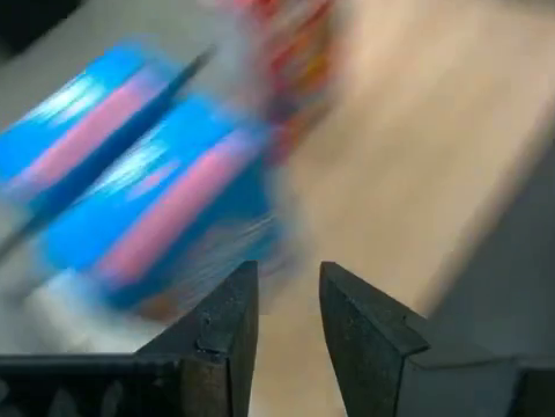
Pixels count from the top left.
Operator: Could you estimate how far the surface at [495, 176] is from the camera? A rough figure will do.
Robot: 236 millimeters
Operator: Using depth, how far is the surface at [290, 61] from the surface at [56, 334]? A rough figure will do.
Robot: 218 millimeters
Operator: Tell which is farther away: the surface at [56, 334] or the surface at [229, 236].
Robot: The surface at [56, 334]
Operator: How far back from the surface at [349, 358] is the surface at [290, 61] along the optical axis? A rough figure will do.
Robot: 126 millimeters
Operator: Looking at this photo, what's the depth of the surface at [476, 102]? A rough figure will do.
Robot: 263 millimeters
